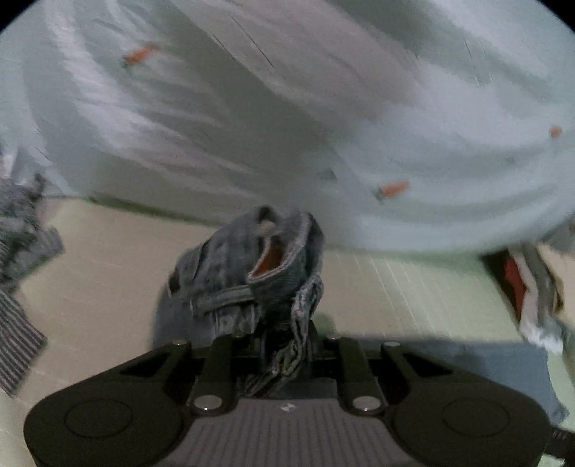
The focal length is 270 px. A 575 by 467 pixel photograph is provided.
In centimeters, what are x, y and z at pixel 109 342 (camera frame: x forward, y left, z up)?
(24.5, 20.9, -9.7)

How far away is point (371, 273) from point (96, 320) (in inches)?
18.04

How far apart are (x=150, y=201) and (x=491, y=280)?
0.899 meters

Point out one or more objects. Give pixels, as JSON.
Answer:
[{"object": "bunched waistband", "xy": [259, 272]}]

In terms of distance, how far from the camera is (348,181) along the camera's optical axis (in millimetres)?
414

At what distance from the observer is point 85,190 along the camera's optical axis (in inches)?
16.35

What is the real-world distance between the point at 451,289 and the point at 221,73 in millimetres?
618

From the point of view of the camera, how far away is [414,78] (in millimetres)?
294

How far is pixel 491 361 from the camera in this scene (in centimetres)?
35.6

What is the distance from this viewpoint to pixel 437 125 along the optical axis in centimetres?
33.7

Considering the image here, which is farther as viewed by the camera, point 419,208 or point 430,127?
point 419,208

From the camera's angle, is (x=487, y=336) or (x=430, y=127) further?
(x=487, y=336)

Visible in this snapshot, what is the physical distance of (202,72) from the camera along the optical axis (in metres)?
0.291

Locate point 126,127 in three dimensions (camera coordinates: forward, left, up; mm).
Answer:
(334, 267, 212)

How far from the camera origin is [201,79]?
11.78 inches

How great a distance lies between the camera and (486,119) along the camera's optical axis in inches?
12.66

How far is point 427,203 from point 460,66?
0.264m
